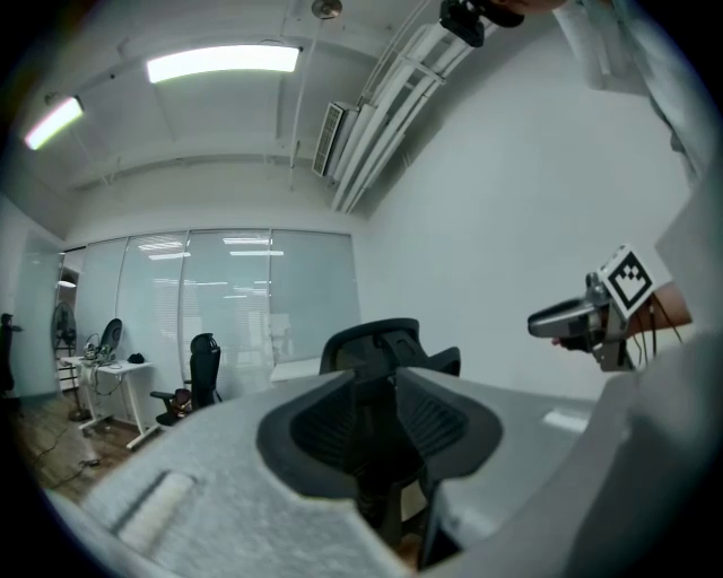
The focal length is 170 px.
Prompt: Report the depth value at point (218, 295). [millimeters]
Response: 1475 mm

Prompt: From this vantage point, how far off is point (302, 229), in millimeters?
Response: 1992 mm

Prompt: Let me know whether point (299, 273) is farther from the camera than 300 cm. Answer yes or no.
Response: no

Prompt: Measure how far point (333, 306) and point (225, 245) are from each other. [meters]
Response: 1.466 m

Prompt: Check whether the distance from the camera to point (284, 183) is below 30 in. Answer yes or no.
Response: no

